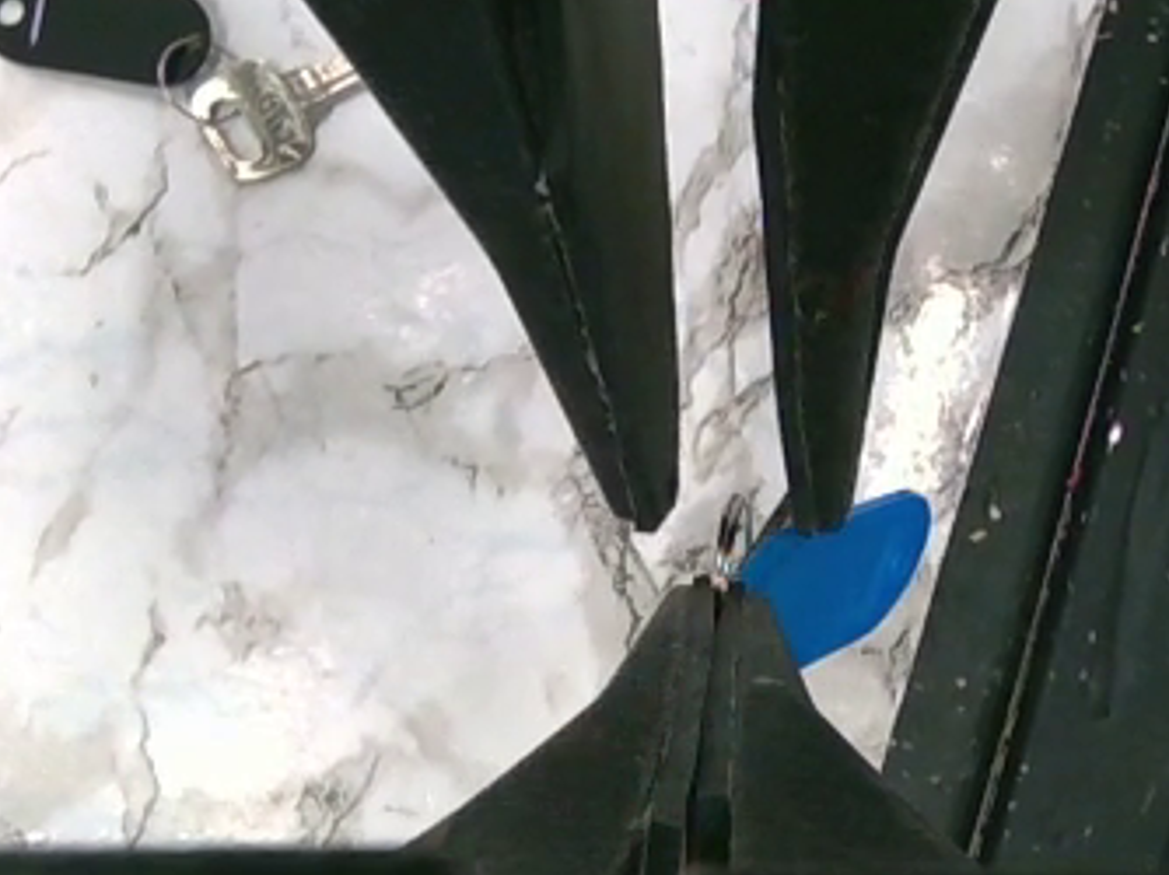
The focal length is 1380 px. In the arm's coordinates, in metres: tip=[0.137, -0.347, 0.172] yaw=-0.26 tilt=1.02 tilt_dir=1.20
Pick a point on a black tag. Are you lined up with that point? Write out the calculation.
Black tag: pixel (50, 19)
Where the gripper would land if it went straight down: (634, 633)
Error right in the picture: about -0.125 m
Error up in the picture: about 0.129 m
Picture right, in the arm's axes = (cos(yaw), sin(yaw)) = (cos(-0.26), sin(-0.26)) = (0.966, -0.257)
Picture up, in the arm's axes = (-sin(yaw), cos(yaw)) = (0.257, 0.966)
Move = error right * picture right + error up * picture up = -0.125 * (0.966, -0.257) + 0.129 * (0.257, 0.966) = (-0.088, 0.157) m
Target = tip + move = (0.137, -0.347) + (-0.088, 0.157) = (0.049, -0.190) m
Length of the move = sqrt((-0.088)^2 + 0.157^2) = 0.180 m
Lined up (within 0.02 m)? 0.180 >= 0.02, so no
